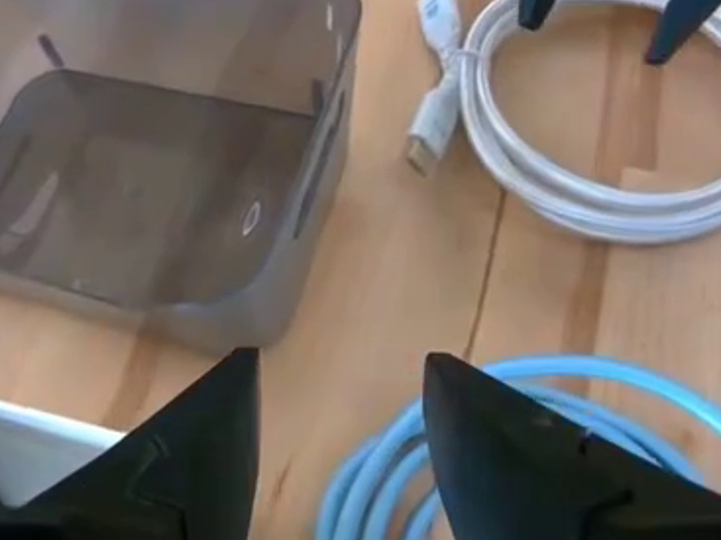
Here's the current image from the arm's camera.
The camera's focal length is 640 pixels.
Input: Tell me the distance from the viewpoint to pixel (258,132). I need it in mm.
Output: 297 millimeters, roughly.
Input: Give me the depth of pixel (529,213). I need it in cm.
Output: About 27.8 centimeters.
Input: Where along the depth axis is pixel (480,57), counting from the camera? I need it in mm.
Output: 288 millimeters from the camera.
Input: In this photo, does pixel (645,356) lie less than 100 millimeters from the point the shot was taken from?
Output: Nope
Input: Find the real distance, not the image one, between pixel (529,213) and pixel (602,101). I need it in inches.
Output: They're about 2.7 inches apart.
